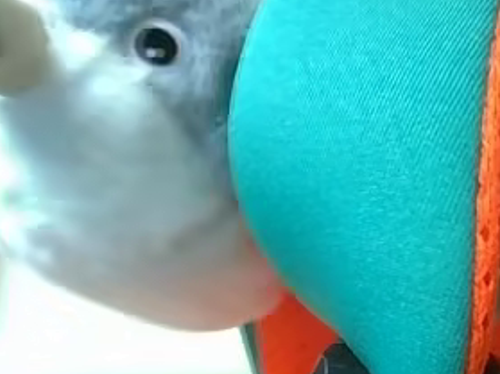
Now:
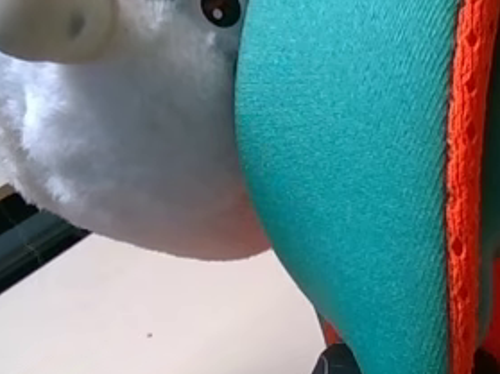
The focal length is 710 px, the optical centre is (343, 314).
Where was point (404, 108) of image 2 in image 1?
moved
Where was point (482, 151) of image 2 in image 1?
on the gripper
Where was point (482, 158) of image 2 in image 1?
on the gripper
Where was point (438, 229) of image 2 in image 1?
moved
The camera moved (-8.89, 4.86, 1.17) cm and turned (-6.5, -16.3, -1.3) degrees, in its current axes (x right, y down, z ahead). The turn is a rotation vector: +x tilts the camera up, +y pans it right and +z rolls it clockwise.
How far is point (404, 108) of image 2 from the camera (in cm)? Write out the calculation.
In image 1: it moved, so can't triangulate
Depth by eye ≈ 8.0 cm
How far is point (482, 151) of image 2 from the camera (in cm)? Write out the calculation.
In image 1: it moves with the camera, so can't triangulate
Depth by eye ≈ 8.2 cm
